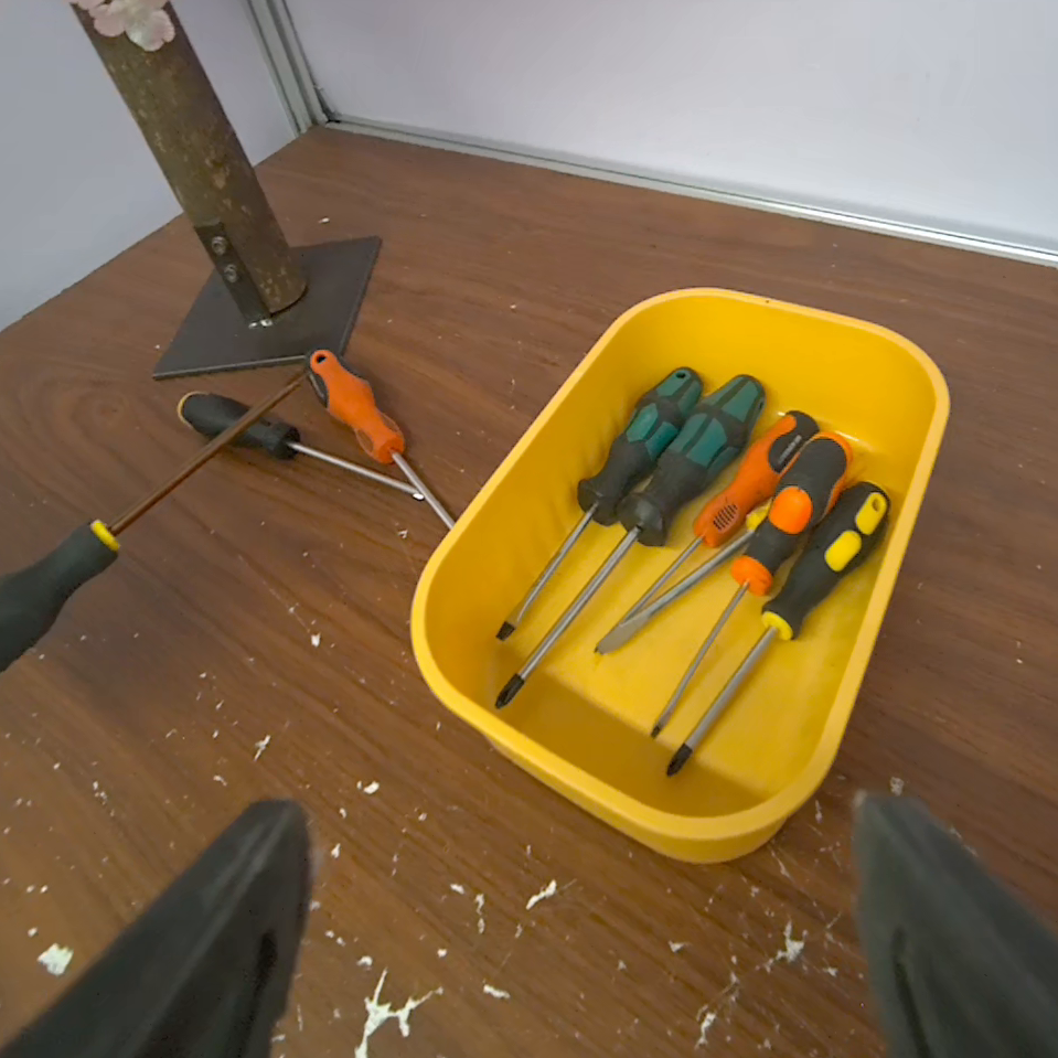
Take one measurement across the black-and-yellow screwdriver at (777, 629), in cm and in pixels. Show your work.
True size ≈ 15.5 cm
Edges: (670, 774), (881, 489)
Apparent size = √((881 − 670)² + (774 − 489)²) = 355 px
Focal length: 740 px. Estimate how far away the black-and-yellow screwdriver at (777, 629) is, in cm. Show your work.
Depth = focal length × true size ÷ apparent size = 740 × 15.5 ÷ 355 = 32.3 cm
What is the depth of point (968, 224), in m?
0.52
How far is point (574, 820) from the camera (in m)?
0.30
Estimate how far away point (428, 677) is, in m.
0.28
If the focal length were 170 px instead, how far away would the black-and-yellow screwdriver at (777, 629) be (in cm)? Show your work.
Depth = focal length × true size ÷ apparent size = 170 × 15.5 ÷ 355 = 7.4 cm
